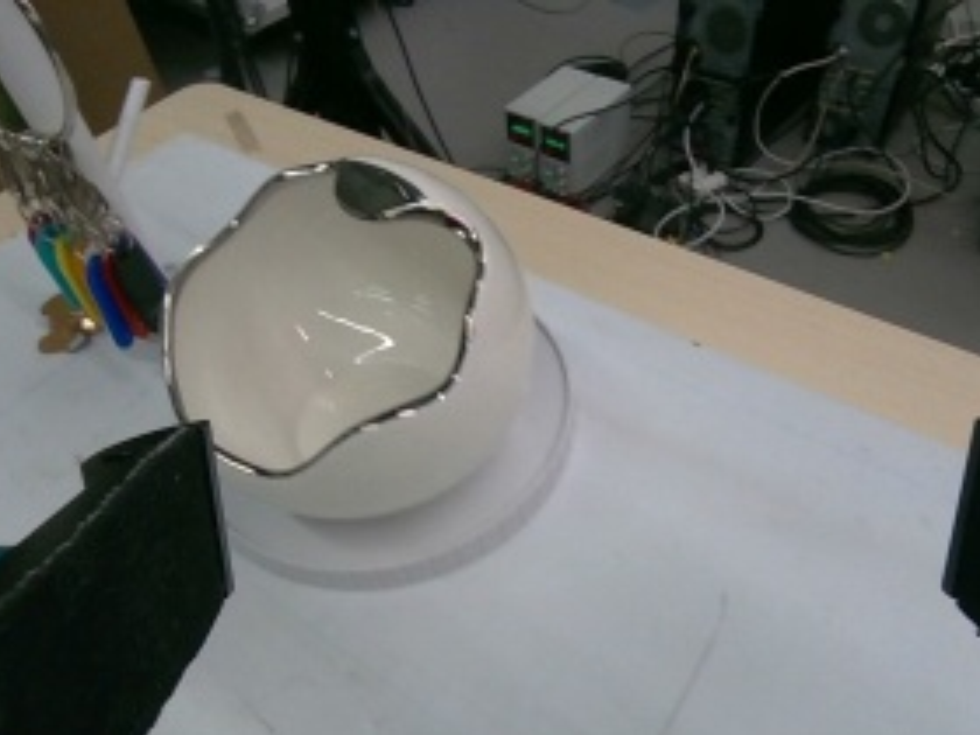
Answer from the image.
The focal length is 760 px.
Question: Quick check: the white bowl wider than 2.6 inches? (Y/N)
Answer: Y

